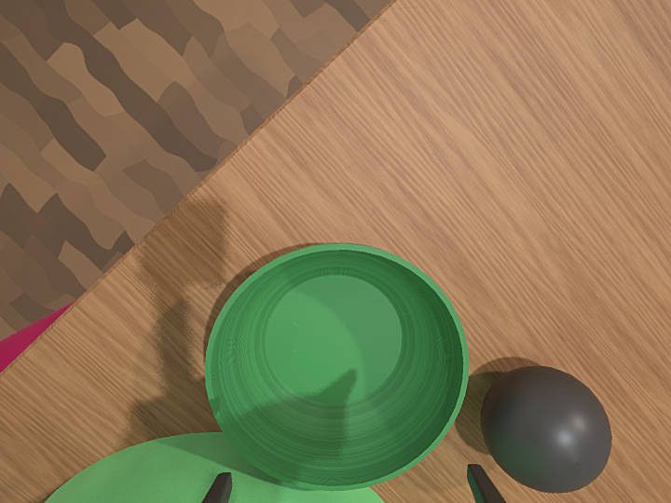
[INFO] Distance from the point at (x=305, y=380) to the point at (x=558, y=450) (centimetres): 11.9
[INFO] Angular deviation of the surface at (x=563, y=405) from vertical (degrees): 40
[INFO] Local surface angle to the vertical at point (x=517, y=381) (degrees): 1
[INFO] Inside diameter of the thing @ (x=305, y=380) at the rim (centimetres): 10.8
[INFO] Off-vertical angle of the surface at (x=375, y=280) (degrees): 45
